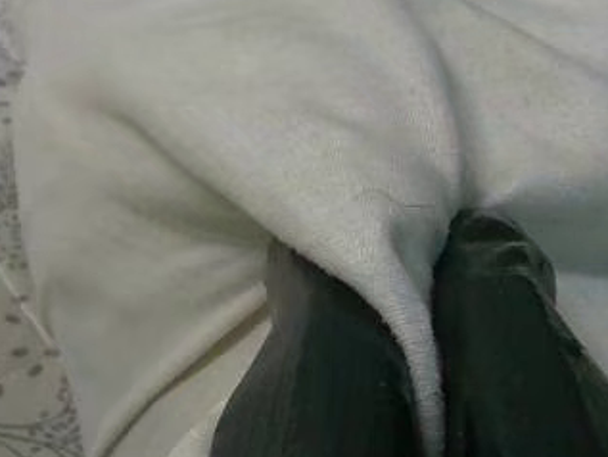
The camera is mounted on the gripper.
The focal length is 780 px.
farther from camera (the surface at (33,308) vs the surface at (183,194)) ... The surface at (33,308)
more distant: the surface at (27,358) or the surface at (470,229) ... The surface at (27,358)
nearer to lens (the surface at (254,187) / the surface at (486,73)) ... The surface at (254,187)
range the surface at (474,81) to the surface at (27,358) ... 378 millimetres
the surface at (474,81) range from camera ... 109 millimetres
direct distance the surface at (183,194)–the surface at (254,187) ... 32 millimetres
